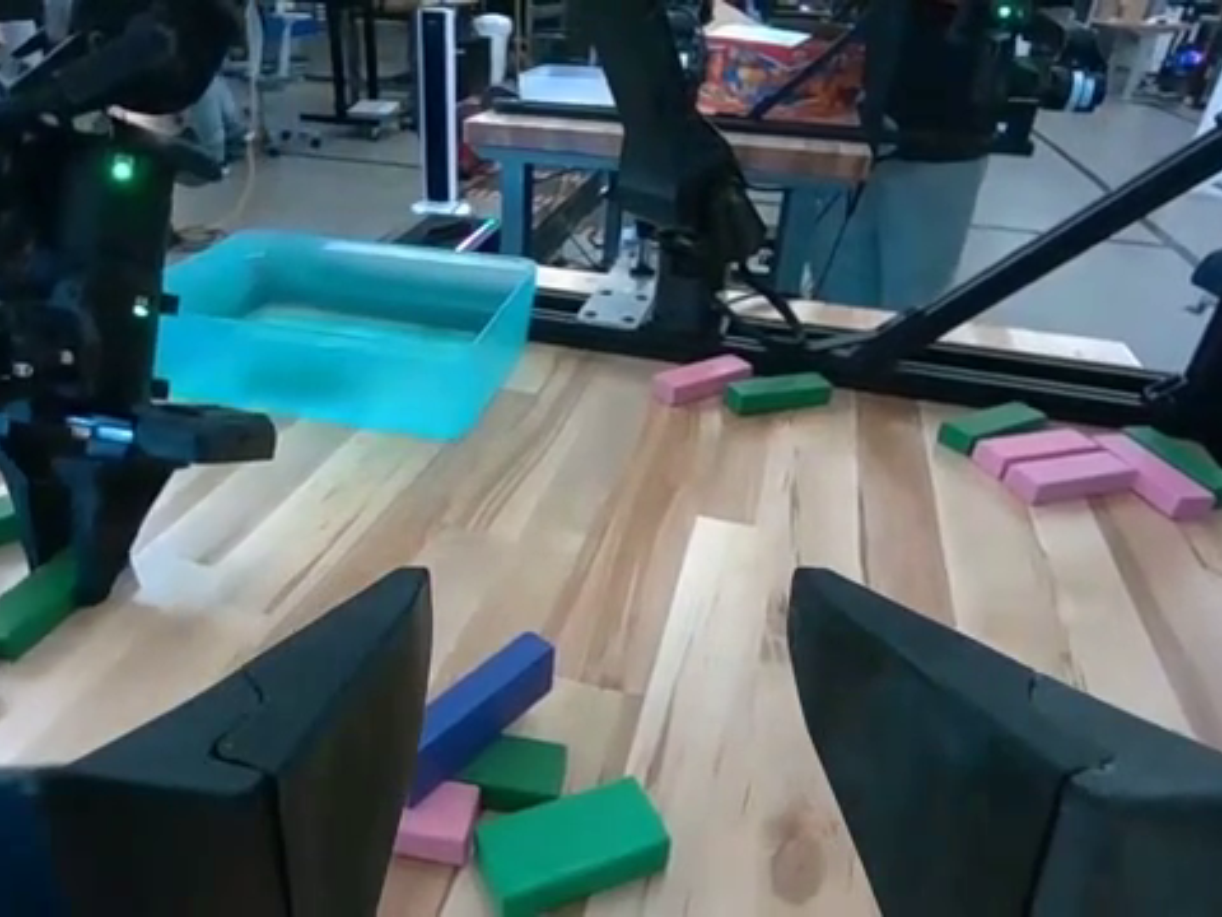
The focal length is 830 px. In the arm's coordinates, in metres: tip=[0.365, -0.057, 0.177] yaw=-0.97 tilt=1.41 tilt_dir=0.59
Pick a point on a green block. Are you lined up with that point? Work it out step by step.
Green block: pixel (576, 844)
Spot straight below the gripper: below the image
Offset right in the image ≈ 0.008 m
Offset up in the image ≈ 0.091 m
Image right, in the arm's axes = (cos(yaw), sin(yaw)) = (cos(-0.97), sin(-0.97)) = (0.565, -0.825)
Image up, in the arm's axes = (-sin(yaw), cos(yaw)) = (0.825, 0.565)
Move = offset right · image right + offset up · image up = 0.008 · (0.565, -0.825) + 0.091 · (0.825, 0.565) = (0.080, 0.045) m
Target = tip + move = (0.365, -0.057) + (0.080, 0.045) = (0.445, -0.012) m
Length of the move = √(0.080² + 0.045²) = 0.092 m
Lined up (within 0.02 m)? 0.092 ≥ 0.02, so no
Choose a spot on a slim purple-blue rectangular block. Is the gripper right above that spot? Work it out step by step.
Slim purple-blue rectangular block: pixel (502, 686)
Spot straight below the gripper: below the image
Offset right in the image ≈ -0.020 m
Offset up in the image ≈ 0.139 m
Image right, in the arm's axes = (cos(yaw), sin(yaw)) = (cos(-0.97), sin(-0.97)) = (0.565, -0.825)
Image up, in the arm's axes = (-sin(yaw), cos(yaw)) = (0.825, 0.565)
Move = offset right · image right + offset up · image up = -0.020 · (0.565, -0.825) + 0.139 · (0.825, 0.565) = (0.103, 0.095) m
Target = tip + move = (0.365, -0.057) + (0.103, 0.095) = (0.468, 0.038) m
Length of the move = √(0.103² + 0.095²) = 0.140 m
Lined up (within 0.02 m)? 0.140 ≥ 0.02, so no
